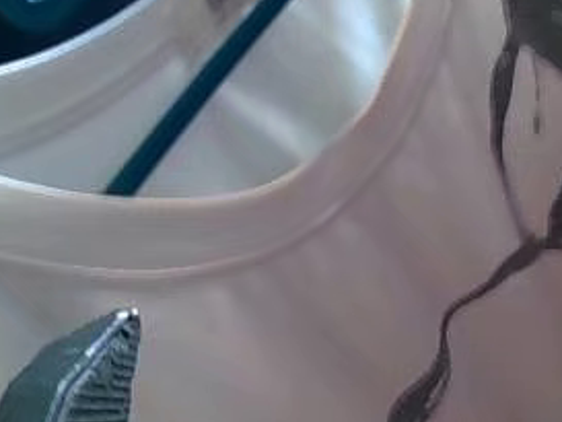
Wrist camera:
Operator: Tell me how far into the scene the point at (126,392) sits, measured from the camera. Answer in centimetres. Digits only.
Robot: 10.7
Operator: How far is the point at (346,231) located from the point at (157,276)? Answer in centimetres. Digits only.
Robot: 6.2
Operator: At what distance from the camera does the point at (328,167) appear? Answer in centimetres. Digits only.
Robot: 23.7
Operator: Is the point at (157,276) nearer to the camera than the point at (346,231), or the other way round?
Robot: point at (157,276)
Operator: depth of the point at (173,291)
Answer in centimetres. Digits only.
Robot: 21.6
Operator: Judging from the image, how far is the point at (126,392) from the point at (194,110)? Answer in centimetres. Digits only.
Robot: 14.4
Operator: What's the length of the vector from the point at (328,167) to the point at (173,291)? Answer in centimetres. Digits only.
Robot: 5.6
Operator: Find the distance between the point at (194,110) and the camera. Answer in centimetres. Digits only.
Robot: 24.2
